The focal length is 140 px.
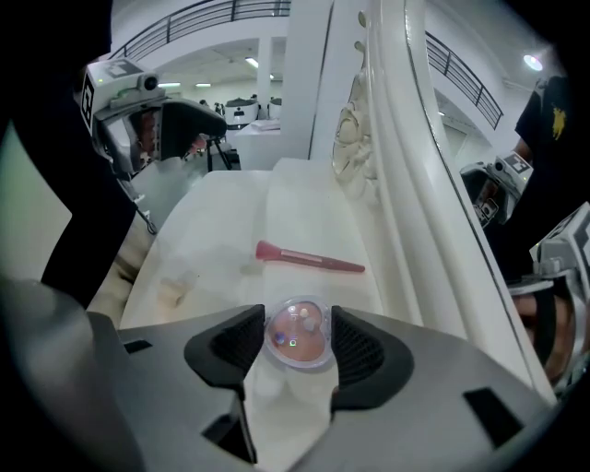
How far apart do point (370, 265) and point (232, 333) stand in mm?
146

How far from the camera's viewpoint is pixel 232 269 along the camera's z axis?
229 millimetres

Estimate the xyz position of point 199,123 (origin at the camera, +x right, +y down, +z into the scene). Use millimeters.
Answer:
(-133, -154, 133)

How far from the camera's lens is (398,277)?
0.092 meters

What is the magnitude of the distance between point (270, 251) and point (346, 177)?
0.589 feet

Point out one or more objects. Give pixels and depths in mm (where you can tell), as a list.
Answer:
- pink makeup brush [310,260]: 142 mm
- small round clear compact [297,334]

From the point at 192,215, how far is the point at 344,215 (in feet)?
1.166

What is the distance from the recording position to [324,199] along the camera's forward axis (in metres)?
0.226

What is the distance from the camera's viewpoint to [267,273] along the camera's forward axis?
0.134 meters

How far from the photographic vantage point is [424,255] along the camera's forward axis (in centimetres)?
6.5

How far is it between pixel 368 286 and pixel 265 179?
1.398 ft

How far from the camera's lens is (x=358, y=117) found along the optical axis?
5.99 inches

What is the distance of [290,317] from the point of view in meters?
0.107

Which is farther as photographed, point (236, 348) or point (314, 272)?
point (314, 272)

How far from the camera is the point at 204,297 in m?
0.191

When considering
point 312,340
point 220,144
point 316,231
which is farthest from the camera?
point 220,144

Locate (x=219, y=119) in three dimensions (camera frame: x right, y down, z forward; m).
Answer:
(-0.100, -0.151, 0.131)

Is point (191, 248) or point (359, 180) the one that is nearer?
point (359, 180)
